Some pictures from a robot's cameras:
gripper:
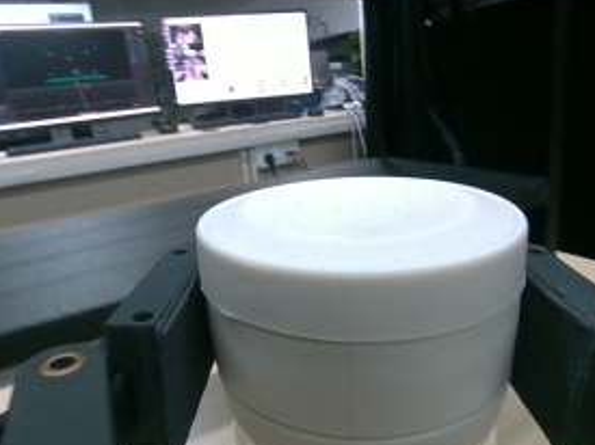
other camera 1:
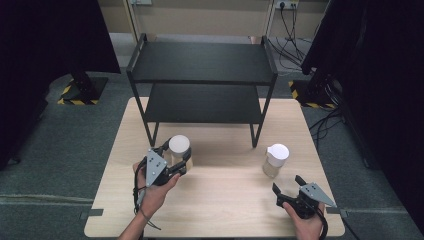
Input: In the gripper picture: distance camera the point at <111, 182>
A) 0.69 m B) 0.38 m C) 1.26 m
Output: C) 1.26 m
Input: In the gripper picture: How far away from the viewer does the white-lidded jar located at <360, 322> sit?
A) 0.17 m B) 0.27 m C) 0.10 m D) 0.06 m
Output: D) 0.06 m
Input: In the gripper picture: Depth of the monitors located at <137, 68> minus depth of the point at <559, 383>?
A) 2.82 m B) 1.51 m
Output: B) 1.51 m
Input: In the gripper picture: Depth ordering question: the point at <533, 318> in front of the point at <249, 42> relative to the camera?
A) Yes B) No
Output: A) Yes
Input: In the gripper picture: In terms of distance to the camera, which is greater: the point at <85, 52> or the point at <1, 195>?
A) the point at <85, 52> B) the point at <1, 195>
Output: A) the point at <85, 52>
